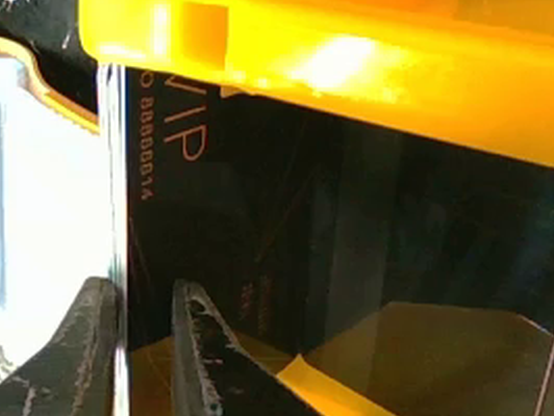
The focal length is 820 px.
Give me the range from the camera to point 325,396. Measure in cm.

18.1 centimeters.

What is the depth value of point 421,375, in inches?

7.0 inches.

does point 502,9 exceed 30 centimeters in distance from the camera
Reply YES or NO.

NO.

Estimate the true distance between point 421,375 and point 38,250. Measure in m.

0.103 meters.

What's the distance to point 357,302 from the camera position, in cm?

18.2 centimeters.

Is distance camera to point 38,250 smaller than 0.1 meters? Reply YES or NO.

NO.

